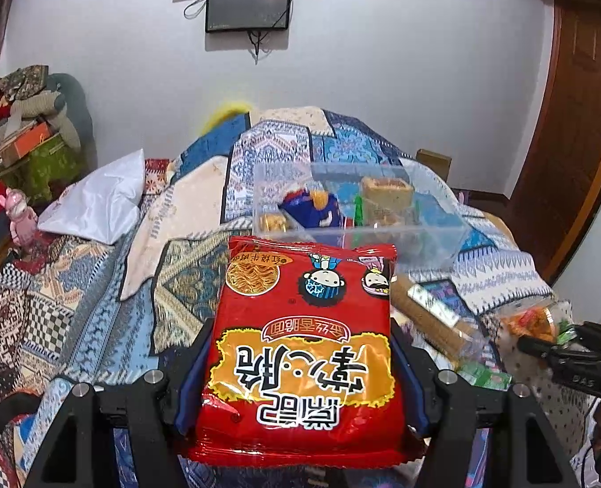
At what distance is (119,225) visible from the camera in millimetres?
669

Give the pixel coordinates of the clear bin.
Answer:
(435, 236)

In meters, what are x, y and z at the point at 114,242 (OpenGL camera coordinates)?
(-0.530, 0.009, -0.645)

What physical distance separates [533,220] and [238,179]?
2.155 m

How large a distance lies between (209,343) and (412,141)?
1738mm

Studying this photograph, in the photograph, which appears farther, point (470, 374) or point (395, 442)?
point (470, 374)

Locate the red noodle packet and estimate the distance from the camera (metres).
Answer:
(304, 347), 0.087 metres

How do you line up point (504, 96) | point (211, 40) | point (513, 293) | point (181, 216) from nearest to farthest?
point (513, 293)
point (181, 216)
point (211, 40)
point (504, 96)

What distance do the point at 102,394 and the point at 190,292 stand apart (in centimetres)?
23.1

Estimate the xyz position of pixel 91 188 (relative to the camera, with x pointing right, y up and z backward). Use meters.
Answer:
(-0.699, 0.192, -0.703)

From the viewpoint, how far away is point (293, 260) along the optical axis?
0.386ft

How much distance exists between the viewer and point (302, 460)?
0.063 meters

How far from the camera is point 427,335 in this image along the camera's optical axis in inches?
8.98

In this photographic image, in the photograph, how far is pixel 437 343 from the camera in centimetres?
21.7

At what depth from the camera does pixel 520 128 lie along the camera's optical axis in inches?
57.11

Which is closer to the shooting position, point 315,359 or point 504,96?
point 315,359

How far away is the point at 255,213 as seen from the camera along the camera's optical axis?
0.279 metres

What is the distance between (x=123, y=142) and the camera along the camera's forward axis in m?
1.265

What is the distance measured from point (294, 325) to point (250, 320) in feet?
0.053
